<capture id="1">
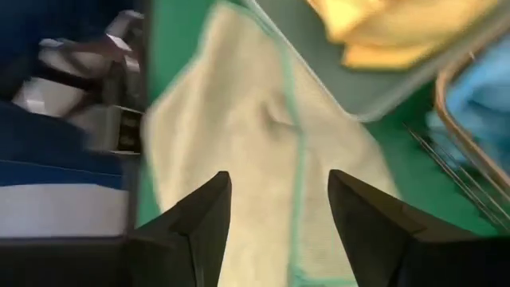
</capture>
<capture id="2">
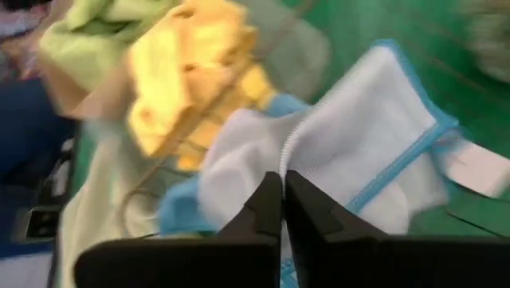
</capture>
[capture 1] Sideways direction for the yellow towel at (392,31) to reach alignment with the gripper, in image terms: left.
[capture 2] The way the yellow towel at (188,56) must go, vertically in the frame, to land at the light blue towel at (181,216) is down.
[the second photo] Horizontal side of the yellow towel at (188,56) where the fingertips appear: right
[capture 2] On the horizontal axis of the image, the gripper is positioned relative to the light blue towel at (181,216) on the right.
